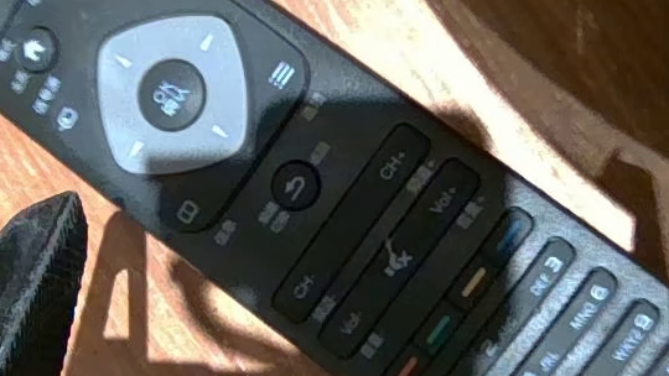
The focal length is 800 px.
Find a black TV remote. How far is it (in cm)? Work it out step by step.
Position in the image: (406, 260)
Endpoints: (243, 301), (396, 90)
Apparent size = sqrt((396 - 243)**2 + (301 - 90)**2) = 261 px
Physical size ~ 5.1 cm
Depth = focal length * physical size / apparent size = 800 * 5.1 / 261 = 15.6 cm
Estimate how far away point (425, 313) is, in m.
0.151
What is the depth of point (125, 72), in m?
0.162
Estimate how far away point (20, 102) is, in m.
0.167
